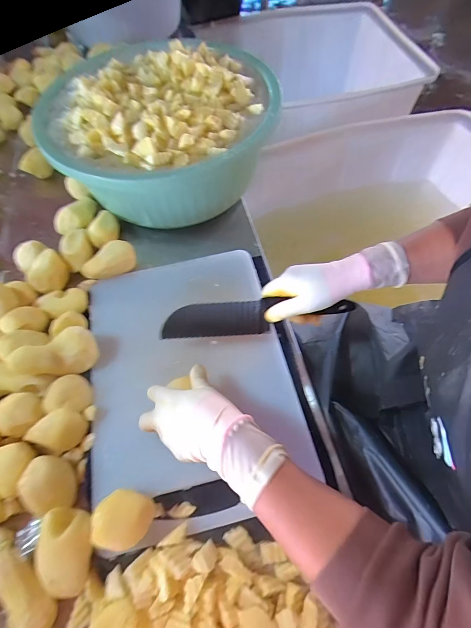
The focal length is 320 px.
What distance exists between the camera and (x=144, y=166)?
460 millimetres

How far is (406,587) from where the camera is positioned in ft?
0.73

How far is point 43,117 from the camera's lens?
51.2 centimetres

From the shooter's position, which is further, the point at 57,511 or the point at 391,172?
the point at 391,172

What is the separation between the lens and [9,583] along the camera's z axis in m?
0.33

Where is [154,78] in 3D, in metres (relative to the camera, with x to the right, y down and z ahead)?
(-0.141, -0.413, 0.561)

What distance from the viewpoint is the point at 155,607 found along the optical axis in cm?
32.1

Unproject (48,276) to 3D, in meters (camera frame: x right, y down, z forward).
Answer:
(-0.297, -0.060, 0.511)

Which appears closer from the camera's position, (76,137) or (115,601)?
(115,601)

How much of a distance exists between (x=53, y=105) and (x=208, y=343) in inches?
18.54

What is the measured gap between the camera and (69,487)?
1.253 ft

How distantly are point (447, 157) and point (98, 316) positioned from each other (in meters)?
1.12

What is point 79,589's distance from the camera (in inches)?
13.33

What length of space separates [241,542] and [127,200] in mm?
492

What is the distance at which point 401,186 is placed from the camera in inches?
42.17

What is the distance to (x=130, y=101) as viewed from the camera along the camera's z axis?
21.11 inches

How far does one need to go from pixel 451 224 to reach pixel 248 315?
0.883 ft

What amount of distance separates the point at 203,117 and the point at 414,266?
0.37 metres

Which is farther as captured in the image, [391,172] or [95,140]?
[391,172]

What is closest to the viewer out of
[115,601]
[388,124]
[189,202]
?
[115,601]

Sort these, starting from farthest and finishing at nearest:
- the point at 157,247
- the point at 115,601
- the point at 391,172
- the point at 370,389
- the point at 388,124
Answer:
the point at 391,172 > the point at 388,124 > the point at 157,247 > the point at 370,389 > the point at 115,601

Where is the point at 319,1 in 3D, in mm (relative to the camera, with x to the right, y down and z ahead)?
(329, -1219, 1250)

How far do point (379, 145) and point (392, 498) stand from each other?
0.98 m
